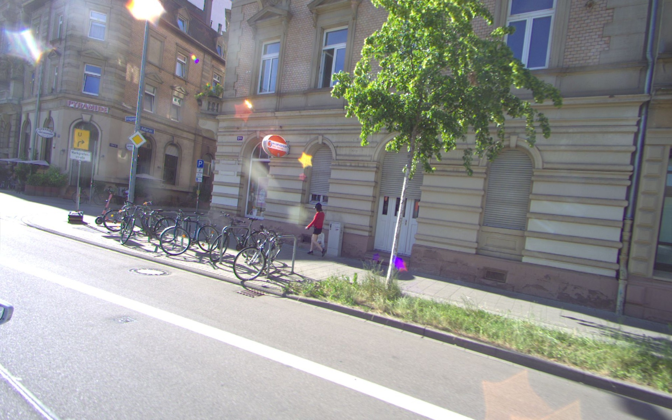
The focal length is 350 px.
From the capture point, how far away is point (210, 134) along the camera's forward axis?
16428 millimetres

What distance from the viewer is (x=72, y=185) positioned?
2329 centimetres

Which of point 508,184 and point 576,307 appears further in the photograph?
point 508,184

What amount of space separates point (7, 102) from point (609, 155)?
36543 millimetres

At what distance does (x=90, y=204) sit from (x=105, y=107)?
6.57 m

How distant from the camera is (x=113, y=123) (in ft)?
76.2

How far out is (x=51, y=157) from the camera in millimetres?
23832

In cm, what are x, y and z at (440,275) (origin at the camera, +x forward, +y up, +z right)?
(937, -145, 279)

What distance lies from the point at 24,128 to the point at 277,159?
84.4 feet

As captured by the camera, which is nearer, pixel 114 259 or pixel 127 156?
pixel 114 259

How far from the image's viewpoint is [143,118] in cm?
2523

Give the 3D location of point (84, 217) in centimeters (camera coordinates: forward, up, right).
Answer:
(1394, 9, -1021)

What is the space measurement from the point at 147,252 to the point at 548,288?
9617 millimetres

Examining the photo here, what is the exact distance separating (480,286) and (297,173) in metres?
6.91

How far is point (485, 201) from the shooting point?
914 cm

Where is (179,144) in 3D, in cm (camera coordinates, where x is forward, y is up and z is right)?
(2847, 598, -1302)

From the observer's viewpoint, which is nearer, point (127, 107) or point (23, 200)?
point (23, 200)

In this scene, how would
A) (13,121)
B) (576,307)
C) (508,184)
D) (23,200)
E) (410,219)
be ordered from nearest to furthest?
(576,307) < (508,184) < (410,219) < (23,200) < (13,121)

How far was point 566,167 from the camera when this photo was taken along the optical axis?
804cm

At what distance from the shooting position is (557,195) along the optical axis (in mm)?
8140

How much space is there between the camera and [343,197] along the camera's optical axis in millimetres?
11141

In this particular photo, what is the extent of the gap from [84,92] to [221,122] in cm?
1505

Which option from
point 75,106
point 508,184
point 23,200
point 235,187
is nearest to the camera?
point 508,184
